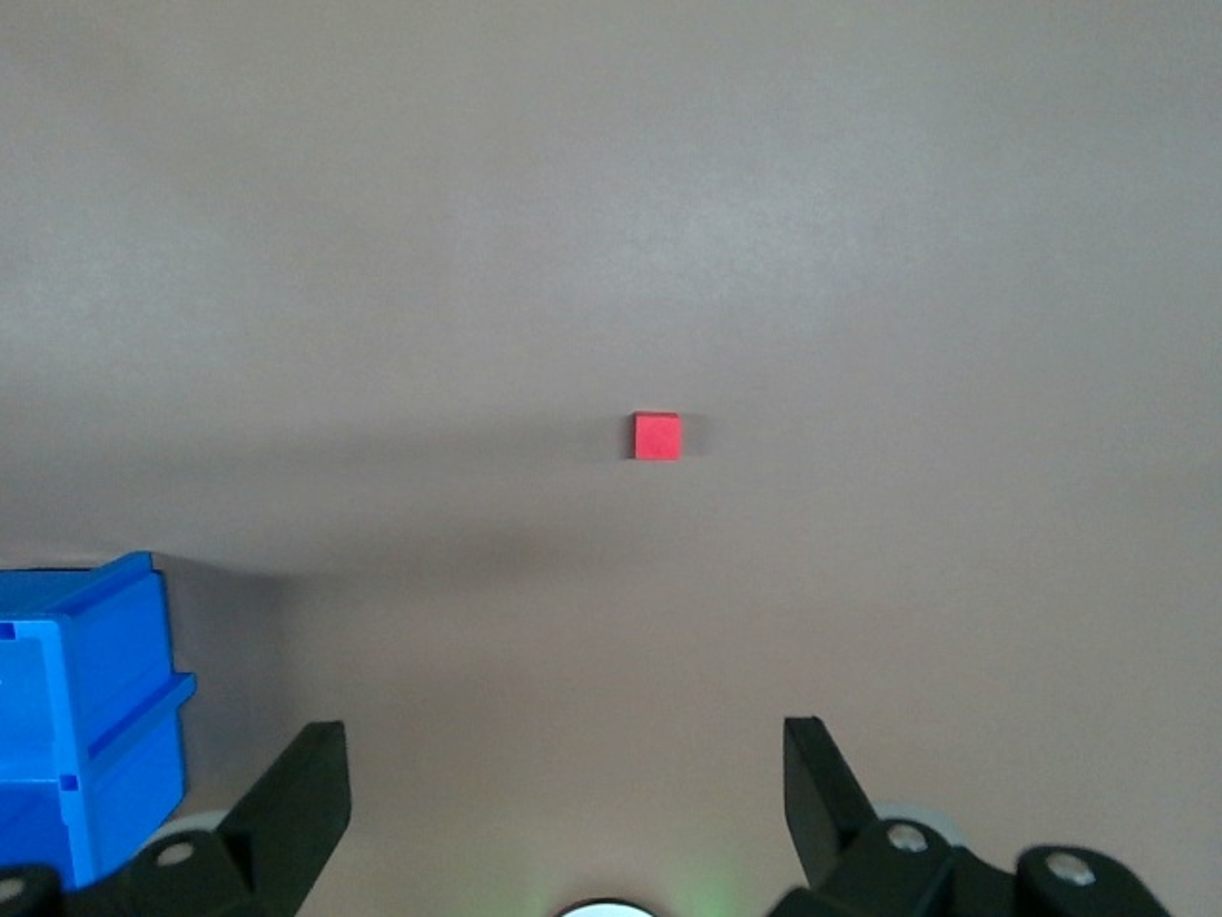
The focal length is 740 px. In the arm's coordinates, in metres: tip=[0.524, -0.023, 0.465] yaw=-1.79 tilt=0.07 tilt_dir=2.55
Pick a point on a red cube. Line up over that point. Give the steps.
Red cube: pixel (659, 430)
Where the gripper would land: (611, 432)
Error right in the picture ~ 0.040 m
Error up in the picture ~ 0.005 m
Picture right, in the arm's axes = (cos(yaw), sin(yaw)) = (cos(-1.79), sin(-1.79)) = (-0.217, -0.976)
Picture up, in the arm's axes = (-sin(yaw), cos(yaw)) = (0.976, -0.217)
Move = error right * picture right + error up * picture up = 0.040 * (-0.217, -0.976) + 0.005 * (0.976, -0.217) = (-0.004, -0.040) m
Target = tip + move = (0.524, -0.023) + (-0.004, -0.040) = (0.520, -0.063) m
Distance to move = sqrt((-0.004)**2 + (-0.040)**2) = 0.040 m
Lined up before the move (within 0.02 m)? 0.040 >= 0.02, so no
